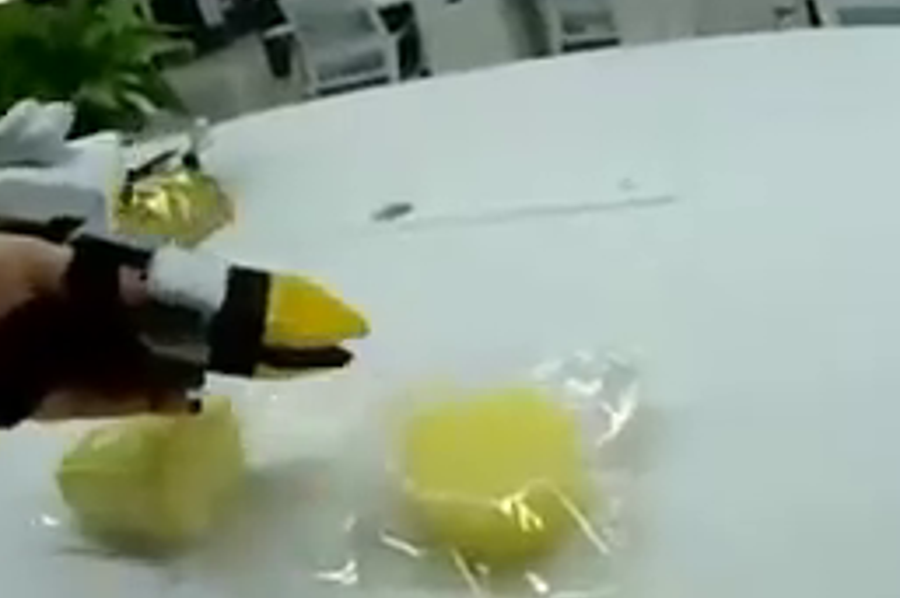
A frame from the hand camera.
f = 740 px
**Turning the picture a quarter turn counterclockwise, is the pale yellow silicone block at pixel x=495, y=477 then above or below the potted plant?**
above

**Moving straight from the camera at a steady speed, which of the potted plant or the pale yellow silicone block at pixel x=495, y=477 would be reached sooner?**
the pale yellow silicone block

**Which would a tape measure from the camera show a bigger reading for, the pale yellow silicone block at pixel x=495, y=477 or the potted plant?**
the potted plant

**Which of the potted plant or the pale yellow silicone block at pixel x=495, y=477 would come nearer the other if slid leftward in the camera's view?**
the pale yellow silicone block

